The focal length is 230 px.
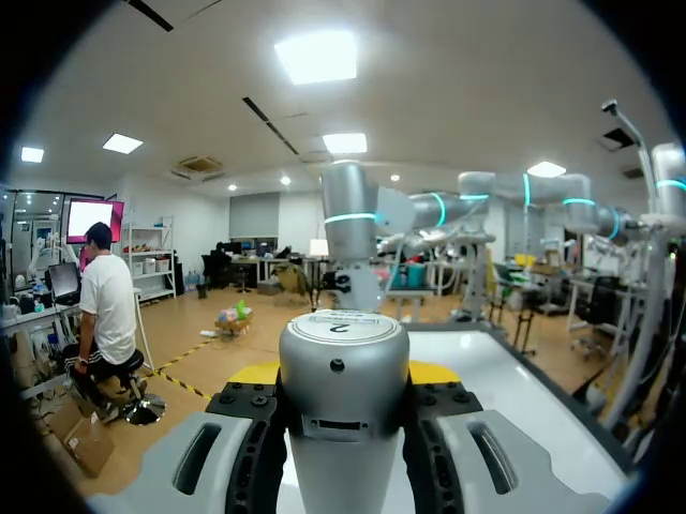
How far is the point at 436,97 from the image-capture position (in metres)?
1.776

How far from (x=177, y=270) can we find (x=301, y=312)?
3001mm

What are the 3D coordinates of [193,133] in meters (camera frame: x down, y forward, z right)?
(-1.775, 2.134, -2.083)

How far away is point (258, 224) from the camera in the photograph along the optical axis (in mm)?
5251

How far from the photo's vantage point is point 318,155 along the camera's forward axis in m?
3.593

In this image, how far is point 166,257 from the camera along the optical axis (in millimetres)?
3594

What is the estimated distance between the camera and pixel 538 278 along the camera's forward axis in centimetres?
315.2

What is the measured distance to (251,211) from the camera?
522.1cm

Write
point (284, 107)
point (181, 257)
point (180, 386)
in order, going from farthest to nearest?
point (181, 257) > point (284, 107) > point (180, 386)

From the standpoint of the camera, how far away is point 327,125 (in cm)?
256.0

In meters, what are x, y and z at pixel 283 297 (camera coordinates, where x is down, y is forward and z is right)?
(0.656, 4.483, -1.327)

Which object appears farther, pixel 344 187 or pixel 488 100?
pixel 488 100

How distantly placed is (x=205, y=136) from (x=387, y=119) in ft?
8.113

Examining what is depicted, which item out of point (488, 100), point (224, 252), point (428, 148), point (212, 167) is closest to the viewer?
point (488, 100)

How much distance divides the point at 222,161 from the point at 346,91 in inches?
105.02

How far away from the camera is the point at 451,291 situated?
15.157ft

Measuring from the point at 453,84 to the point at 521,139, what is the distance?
150.7cm

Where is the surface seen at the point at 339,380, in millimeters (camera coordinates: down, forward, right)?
(38, 67, -3)

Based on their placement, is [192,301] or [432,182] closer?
[192,301]

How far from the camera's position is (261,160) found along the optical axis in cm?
355.2

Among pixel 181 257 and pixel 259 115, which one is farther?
pixel 181 257

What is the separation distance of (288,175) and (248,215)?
1718 millimetres

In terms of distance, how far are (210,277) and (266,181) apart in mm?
2615
